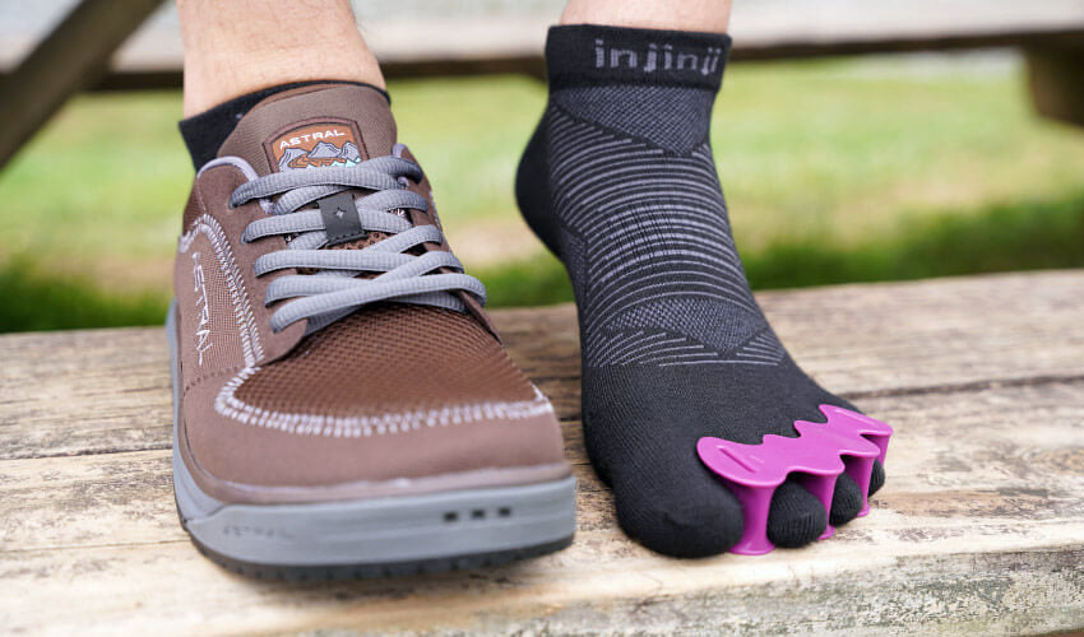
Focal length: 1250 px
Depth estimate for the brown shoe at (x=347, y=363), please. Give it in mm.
380

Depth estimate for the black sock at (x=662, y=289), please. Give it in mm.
465

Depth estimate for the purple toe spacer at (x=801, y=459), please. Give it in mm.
387

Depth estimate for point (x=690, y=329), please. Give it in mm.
451

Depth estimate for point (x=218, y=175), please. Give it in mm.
444

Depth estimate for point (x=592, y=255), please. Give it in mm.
491

